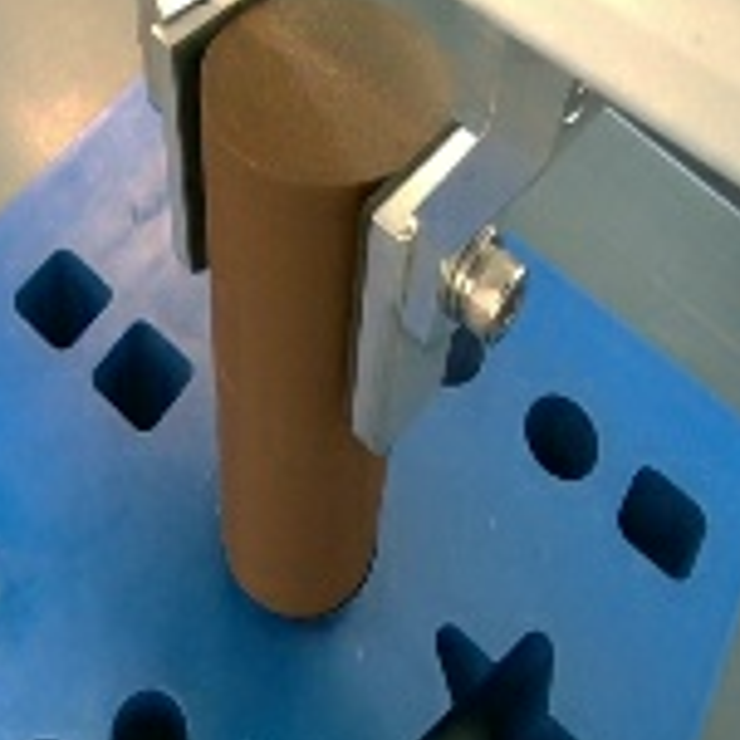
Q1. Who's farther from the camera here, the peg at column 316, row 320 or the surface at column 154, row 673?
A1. the surface at column 154, row 673

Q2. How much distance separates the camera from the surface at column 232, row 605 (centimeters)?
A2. 19.3 cm

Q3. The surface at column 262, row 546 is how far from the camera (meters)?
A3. 0.168 m

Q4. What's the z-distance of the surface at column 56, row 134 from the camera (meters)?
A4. 0.316 m

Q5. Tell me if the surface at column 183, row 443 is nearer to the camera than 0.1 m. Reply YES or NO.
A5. NO

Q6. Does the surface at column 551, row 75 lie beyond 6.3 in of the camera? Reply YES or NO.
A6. NO

